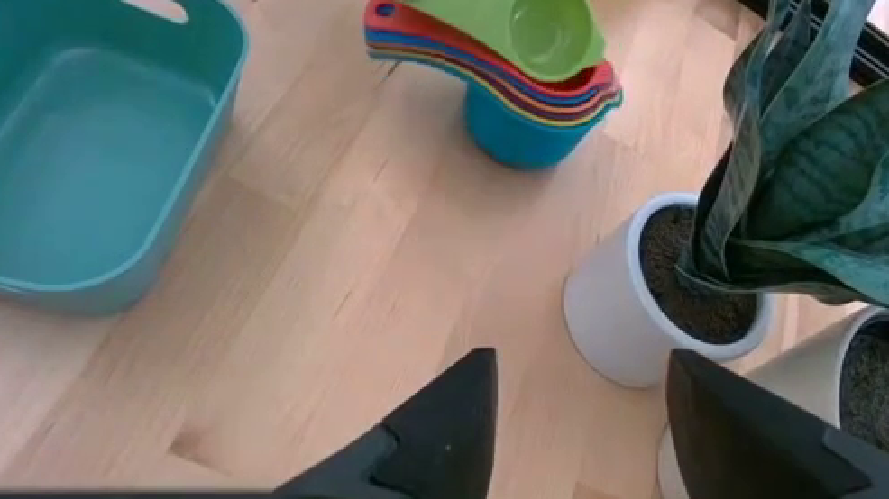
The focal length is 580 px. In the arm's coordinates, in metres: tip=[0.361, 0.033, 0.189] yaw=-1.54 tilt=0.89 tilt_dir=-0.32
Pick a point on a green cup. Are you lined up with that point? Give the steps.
Green cup: at (536, 26)
Spot straight below the gripper: (385, 496)
Offset right in the picture ≈ 0.040 m
Offset up in the picture ≈ 0.238 m
Picture right, in the arm's axes = (cos(yaw), sin(yaw)) = (cos(-1.54), sin(-1.54)) = (0.031, -1.000)
Picture up, in the arm's axes = (-sin(yaw), cos(yaw)) = (1.000, 0.031)
Move = offset right * picture right + offset up * picture up = 0.040 * (0.031, -1.000) + 0.238 * (1.000, 0.031) = (0.239, -0.033) m
Target = tip + move = (0.361, 0.033) + (0.239, -0.033) = (0.600, 0.000) m
Length of the move = sqrt(0.239^2 + (-0.033)^2) = 0.241 m
Lined up (within 0.02 m)? 0.241 >= 0.02, so no
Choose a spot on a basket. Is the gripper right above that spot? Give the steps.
Basket: at (80, 141)
Spot straight below the gripper: (385, 496)
Offset right in the picture ≈ -0.164 m
Offset up in the picture ≈ 0.152 m
Picture right, in the arm's axes = (cos(yaw), sin(yaw)) = (cos(-1.54), sin(-1.54)) = (0.031, -1.000)
Picture up, in the arm's axes = (-sin(yaw), cos(yaw)) = (1.000, 0.031)
Move = offset right * picture right + offset up * picture up = -0.164 * (0.031, -1.000) + 0.152 * (1.000, 0.031) = (0.147, 0.169) m
Target = tip + move = (0.361, 0.033) + (0.147, 0.169) = (0.508, 0.202) m
Length of the move = sqrt(0.147^2 + 0.169^2) = 0.224 m
Lined up (within 0.02 m)? 0.224 >= 0.02, so no
